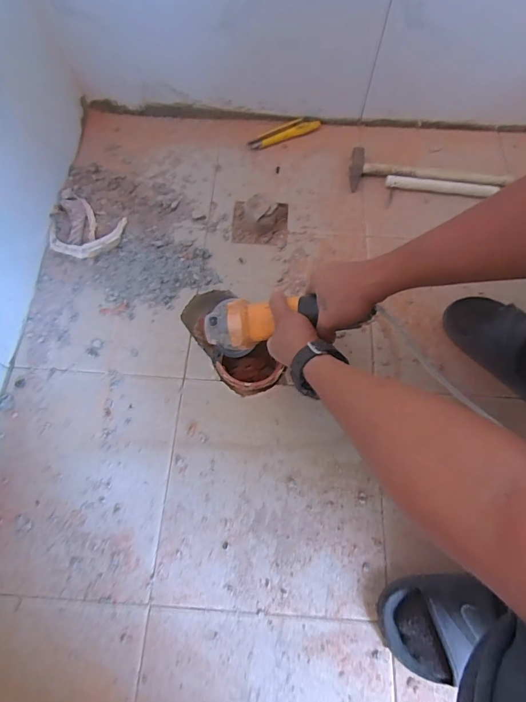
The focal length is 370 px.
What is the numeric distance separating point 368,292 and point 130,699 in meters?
0.542

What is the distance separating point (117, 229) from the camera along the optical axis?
69.2 centimetres

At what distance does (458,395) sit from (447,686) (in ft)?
1.181

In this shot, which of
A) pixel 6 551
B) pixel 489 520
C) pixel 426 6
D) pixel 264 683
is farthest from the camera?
pixel 426 6

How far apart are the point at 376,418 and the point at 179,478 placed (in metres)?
0.333

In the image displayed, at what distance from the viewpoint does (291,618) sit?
472mm

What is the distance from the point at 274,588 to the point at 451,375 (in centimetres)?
40.9

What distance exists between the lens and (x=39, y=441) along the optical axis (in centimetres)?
54.9

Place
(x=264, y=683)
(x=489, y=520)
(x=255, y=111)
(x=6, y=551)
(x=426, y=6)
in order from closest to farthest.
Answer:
(x=489, y=520) < (x=264, y=683) < (x=6, y=551) < (x=426, y=6) < (x=255, y=111)

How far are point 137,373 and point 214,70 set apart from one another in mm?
647

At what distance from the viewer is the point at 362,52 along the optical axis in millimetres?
711

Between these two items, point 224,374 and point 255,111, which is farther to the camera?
point 255,111

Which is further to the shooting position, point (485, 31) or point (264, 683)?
point (485, 31)

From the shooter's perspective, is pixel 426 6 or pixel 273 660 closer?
pixel 273 660

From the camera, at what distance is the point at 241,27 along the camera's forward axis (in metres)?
0.702

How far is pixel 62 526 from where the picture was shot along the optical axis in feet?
1.671

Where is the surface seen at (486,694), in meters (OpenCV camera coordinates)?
(0.111, 0.170, 0.185)

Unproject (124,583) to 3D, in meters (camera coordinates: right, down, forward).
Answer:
(-0.180, 0.301, 0.486)

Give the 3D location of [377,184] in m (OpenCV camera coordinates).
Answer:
(0.233, -0.337, 0.761)

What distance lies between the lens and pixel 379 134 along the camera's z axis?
0.829m

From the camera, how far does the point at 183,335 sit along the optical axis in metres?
0.624

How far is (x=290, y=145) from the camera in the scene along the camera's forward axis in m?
0.815

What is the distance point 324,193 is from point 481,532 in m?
0.688
